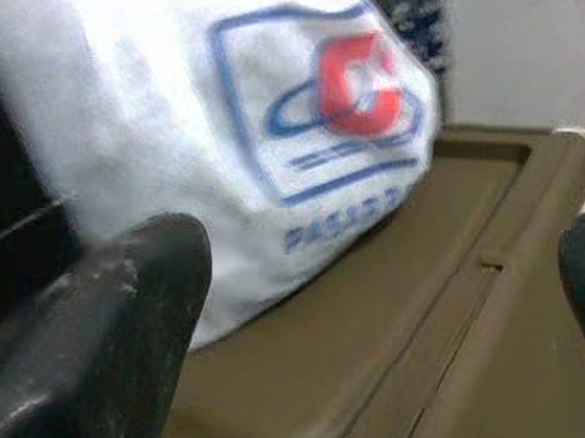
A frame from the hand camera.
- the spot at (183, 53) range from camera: 277 millimetres
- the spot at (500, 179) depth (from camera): 402 millimetres
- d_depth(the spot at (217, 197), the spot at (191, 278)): 179 millimetres
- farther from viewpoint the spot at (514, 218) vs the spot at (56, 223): the spot at (514, 218)
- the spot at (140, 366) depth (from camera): 75 millimetres
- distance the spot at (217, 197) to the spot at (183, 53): 71 millimetres
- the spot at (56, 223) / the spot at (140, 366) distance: 198 millimetres
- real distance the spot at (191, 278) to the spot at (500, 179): 352 millimetres
